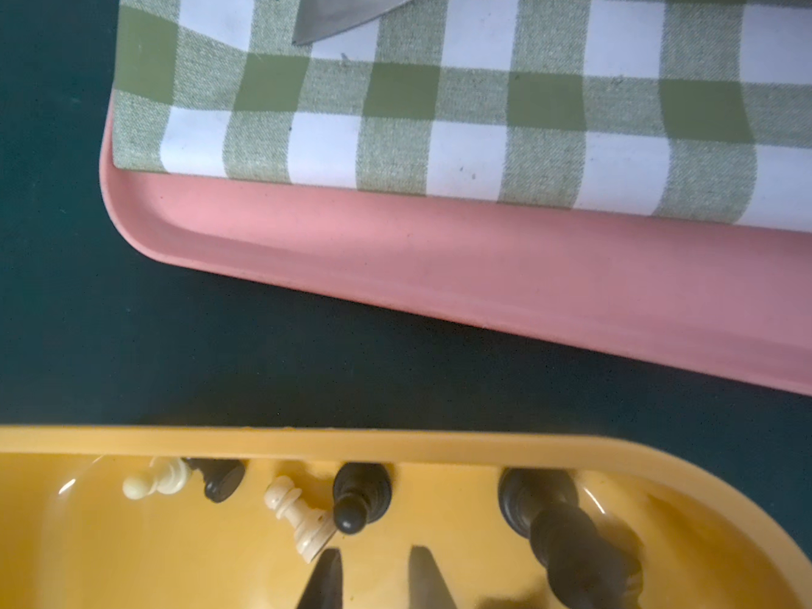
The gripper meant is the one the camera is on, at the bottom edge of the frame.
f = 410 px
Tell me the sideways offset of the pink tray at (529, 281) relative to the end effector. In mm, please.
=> right 56 mm
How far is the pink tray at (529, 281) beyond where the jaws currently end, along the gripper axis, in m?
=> 0.072 m
